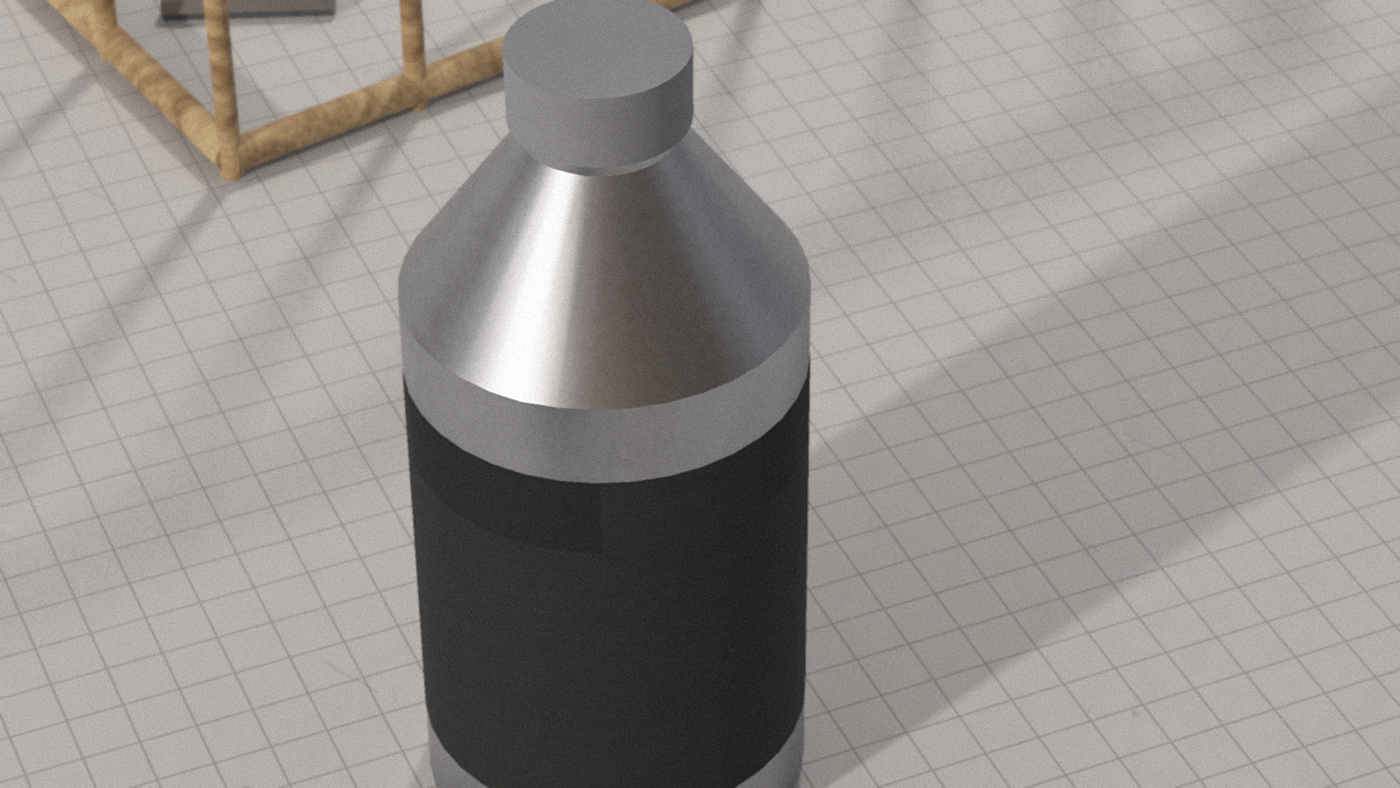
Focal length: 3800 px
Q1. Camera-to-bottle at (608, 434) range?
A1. 0.603 m

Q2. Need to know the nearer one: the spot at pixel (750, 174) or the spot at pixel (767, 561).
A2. the spot at pixel (767, 561)

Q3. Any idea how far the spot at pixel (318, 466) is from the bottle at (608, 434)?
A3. 0.164 m

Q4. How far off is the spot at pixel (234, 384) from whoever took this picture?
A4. 0.775 m

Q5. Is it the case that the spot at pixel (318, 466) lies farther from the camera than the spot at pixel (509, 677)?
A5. yes

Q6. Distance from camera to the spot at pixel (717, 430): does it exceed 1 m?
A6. no

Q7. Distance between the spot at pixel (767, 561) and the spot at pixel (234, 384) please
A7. 0.177 m

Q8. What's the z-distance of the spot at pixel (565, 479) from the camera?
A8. 0.609 m

